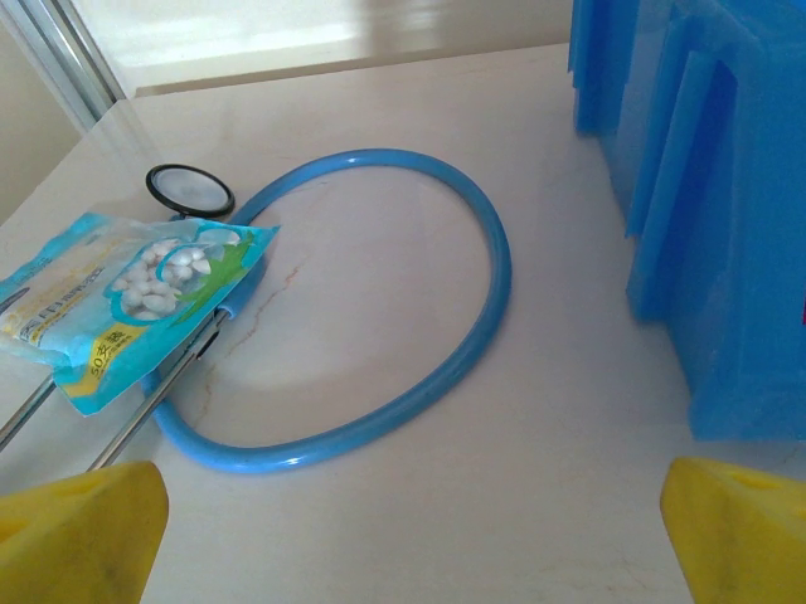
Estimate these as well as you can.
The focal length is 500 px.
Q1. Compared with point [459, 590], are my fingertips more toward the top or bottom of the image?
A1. top

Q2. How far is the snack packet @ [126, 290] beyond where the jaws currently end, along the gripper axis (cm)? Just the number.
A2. 10.5

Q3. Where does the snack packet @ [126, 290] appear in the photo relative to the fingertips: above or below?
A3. above

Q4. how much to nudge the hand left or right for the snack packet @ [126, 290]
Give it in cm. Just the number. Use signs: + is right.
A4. -11.0

